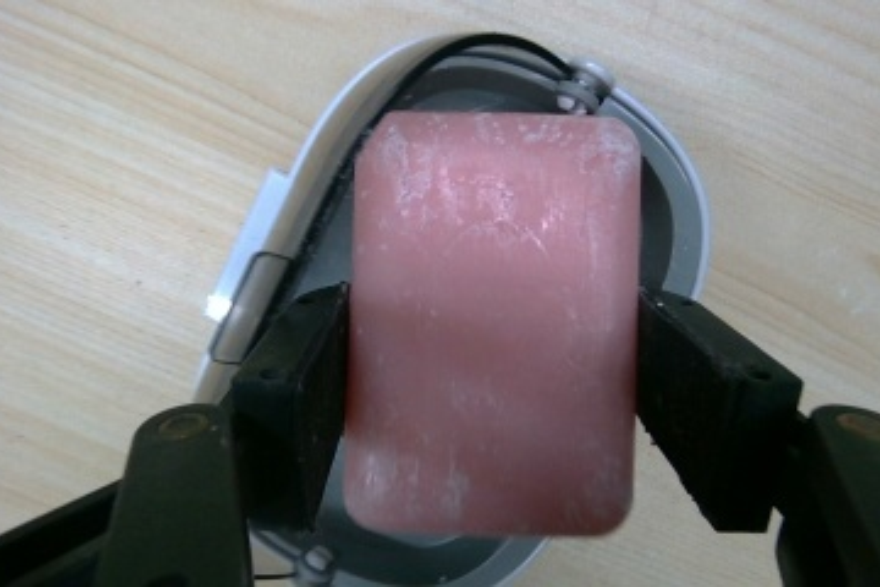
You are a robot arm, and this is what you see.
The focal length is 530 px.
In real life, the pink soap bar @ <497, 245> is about 6.6cm long.
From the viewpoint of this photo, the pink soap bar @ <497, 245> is 8.3cm away.
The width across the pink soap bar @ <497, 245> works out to 4.5cm.
